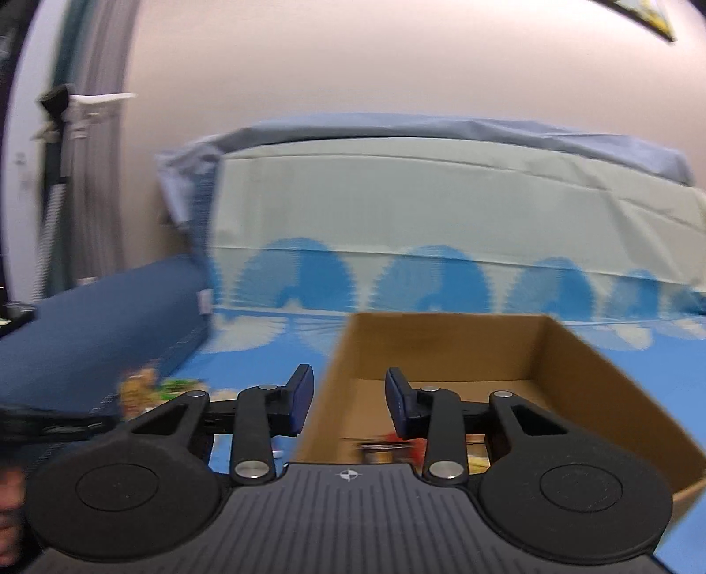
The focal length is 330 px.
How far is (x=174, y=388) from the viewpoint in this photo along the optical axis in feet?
1.330

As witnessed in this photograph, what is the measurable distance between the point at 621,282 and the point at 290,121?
91.7cm

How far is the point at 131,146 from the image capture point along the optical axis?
0.835 metres

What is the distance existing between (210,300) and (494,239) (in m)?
0.630

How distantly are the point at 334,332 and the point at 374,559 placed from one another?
627 mm

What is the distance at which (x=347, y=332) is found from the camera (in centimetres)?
36.1

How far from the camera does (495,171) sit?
65.3 centimetres

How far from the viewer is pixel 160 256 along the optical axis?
35.87 inches

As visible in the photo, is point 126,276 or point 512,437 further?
point 126,276

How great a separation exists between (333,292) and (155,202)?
67.0 cm

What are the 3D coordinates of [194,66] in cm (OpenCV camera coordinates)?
(-48.3, -71.1, 75.6)

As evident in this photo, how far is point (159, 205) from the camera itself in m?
0.876

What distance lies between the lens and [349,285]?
0.684m

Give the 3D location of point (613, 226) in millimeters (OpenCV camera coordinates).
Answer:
(671, -177, 629)

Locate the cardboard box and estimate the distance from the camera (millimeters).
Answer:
(574,389), 305 millimeters

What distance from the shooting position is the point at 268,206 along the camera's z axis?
68.6 cm

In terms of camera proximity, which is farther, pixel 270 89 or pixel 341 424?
pixel 270 89

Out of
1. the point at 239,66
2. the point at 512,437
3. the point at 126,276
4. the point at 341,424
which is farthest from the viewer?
the point at 239,66
